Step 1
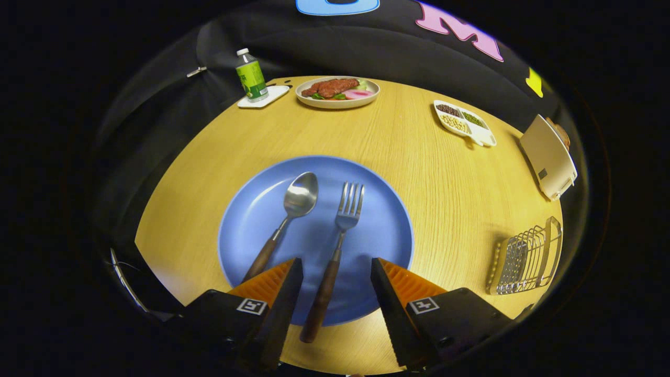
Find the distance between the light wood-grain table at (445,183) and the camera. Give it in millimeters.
214mm from the camera.
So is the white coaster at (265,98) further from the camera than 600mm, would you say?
no
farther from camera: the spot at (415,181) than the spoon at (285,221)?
yes
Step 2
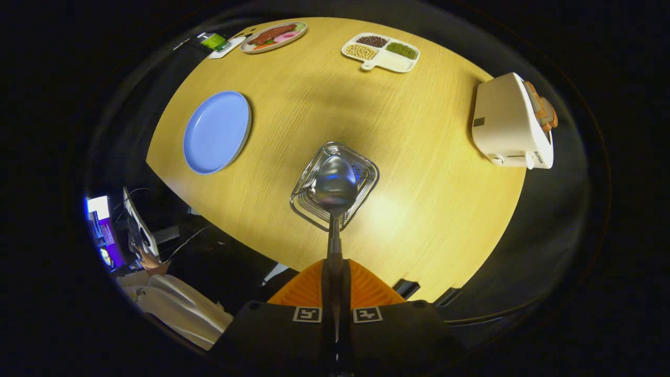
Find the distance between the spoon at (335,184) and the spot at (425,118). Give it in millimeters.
My estimate is 234mm.
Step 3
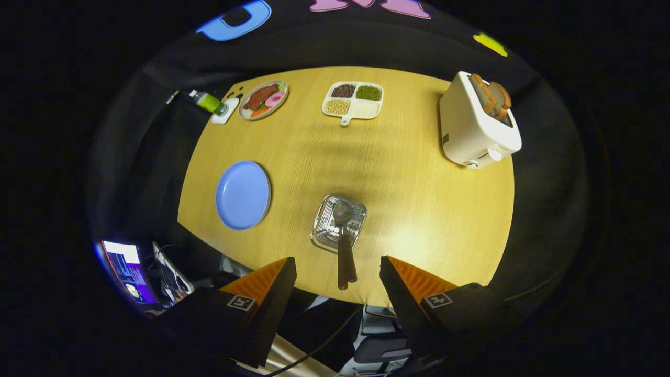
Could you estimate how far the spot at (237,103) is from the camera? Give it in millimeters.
I'd estimate 511mm.
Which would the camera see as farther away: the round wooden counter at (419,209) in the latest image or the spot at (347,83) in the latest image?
The spot at (347,83) in the latest image lies farther out.
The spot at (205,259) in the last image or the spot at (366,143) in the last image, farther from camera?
The spot at (205,259) in the last image is further away.
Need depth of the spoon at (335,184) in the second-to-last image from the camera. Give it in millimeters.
Estimated at 165mm.
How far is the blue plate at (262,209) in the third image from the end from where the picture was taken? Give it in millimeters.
About 195mm from the camera.
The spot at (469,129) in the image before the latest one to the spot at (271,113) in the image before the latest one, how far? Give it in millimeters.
That's roughly 389mm.
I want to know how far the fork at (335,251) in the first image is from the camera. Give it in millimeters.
It's 165mm away.
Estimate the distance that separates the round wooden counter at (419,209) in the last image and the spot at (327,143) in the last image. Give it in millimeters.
The distance is about 276mm.
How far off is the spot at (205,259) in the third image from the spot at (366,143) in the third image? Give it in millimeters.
roughly 1605mm
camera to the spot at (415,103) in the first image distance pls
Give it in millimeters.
Estimated at 344mm.
